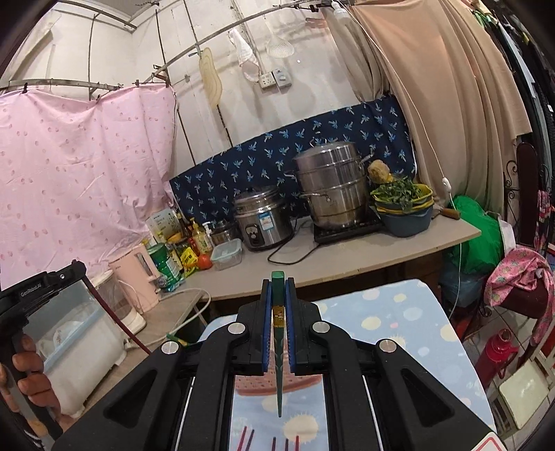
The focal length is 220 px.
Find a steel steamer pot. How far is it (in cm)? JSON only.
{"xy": [330, 172], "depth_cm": 73.7}
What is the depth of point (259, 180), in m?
1.160
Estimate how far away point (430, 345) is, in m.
0.303
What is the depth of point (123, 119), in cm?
83.1
